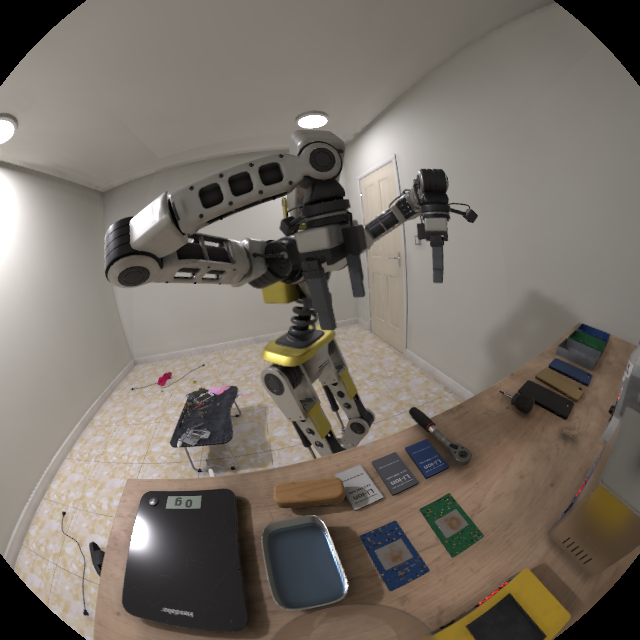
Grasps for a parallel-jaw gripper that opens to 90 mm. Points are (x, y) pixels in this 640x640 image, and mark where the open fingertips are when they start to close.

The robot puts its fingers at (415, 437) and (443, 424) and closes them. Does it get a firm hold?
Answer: Yes

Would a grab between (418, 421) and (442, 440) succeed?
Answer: No

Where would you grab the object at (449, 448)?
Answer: [[428, 446], [449, 435]]

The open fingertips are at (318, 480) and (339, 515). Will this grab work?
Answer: Yes

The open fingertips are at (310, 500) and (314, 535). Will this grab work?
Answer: No

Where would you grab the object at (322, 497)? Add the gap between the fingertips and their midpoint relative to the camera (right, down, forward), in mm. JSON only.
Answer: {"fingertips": [[306, 478], [314, 522]], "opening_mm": 78, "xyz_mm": [-14, 248, 266]}

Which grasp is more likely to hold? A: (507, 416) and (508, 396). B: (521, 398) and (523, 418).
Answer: B

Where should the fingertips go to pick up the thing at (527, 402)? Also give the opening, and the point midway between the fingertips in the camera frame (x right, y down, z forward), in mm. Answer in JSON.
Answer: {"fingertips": [[515, 415], [539, 409]], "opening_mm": 68, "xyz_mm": [411, 183, 321]}

